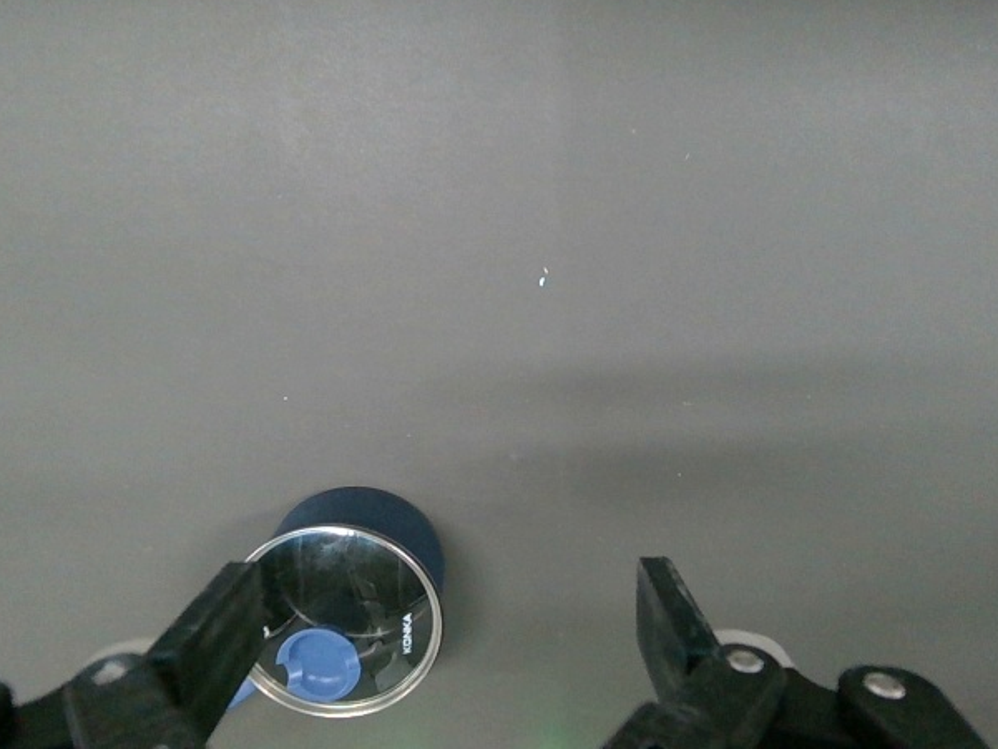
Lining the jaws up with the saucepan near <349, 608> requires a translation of 10.2 centimeters to the left and 16.4 centimeters down.
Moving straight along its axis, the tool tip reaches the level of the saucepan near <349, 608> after 32.6 centimeters.
